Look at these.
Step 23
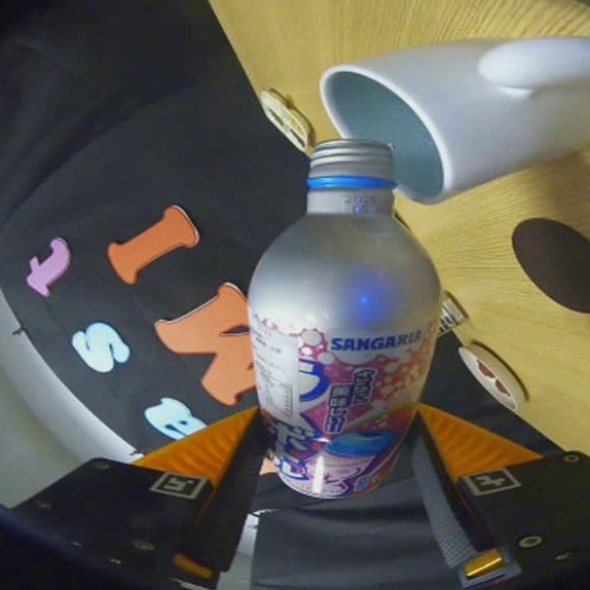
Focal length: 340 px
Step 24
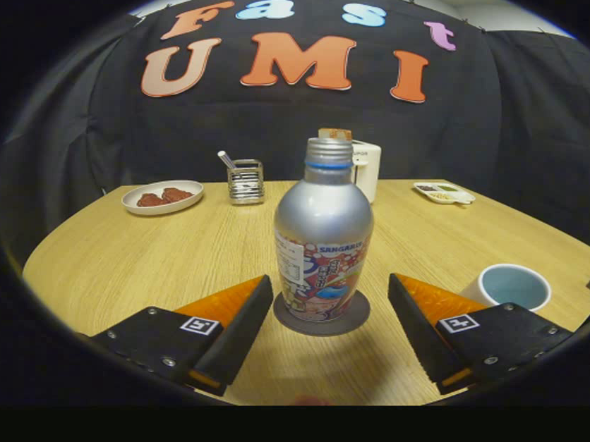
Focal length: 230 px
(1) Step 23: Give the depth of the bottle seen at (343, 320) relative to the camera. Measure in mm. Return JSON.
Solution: {"result_mm": 88}
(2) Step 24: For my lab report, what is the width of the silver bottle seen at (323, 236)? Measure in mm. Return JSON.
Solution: {"result_mm": 71}
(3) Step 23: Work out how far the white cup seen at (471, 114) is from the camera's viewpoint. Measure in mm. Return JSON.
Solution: {"result_mm": 73}
